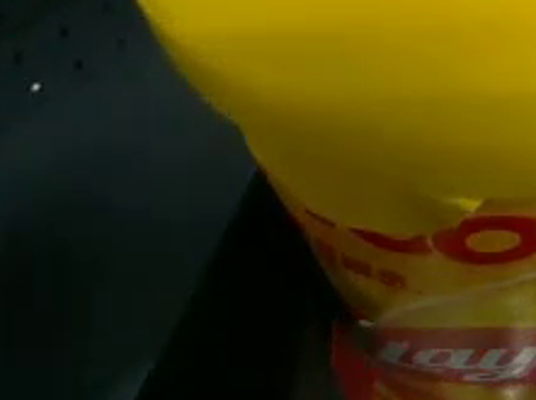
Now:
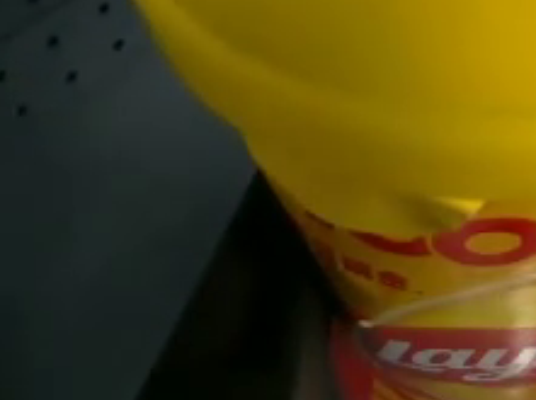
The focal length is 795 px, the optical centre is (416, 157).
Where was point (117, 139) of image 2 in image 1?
[157, 95]
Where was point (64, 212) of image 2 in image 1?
[111, 149]
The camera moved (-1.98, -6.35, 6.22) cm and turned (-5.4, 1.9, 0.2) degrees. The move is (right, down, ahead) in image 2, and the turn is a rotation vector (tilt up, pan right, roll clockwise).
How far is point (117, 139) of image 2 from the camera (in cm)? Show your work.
Same point in image 1: (157, 95)
Lens distortion: small
With the camera's turn undone = (157, 95) rotated by (5.4, -1.9, -0.2) degrees = (124, 19)
Disparity in y = 19 - 139 = -120 px
Pixels from centre = 19 - 157 = -138 px
Depth = (focal length * move down - pixels from centre * move ahead) / disparity = (795 * (-6.35) - (-138) * 6.22) / (-120) = (-5048.25 - (-858.36)) / (-120) = -4189.89 / (-120) = 34.9 cm
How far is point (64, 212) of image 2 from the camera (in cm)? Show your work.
Same point in image 1: (111, 149)
Lens distortion: small
With the camera's turn undone = (111, 149) rotated by (5.4, -1.9, -0.2) degrees = (78, 74)
Disparity in y = 74 - 212 = -138 px
Pixels from centre = 74 - 157 = -83 px
Depth = (focal length * move down - pixels from centre * move ahead) / disparity = (795 * (-6.35) - (-83) * 6.22) / (-138) = (-5048.25 - (-516.26)) / (-138) = -4531.99 / (-138) = 32.8 cm
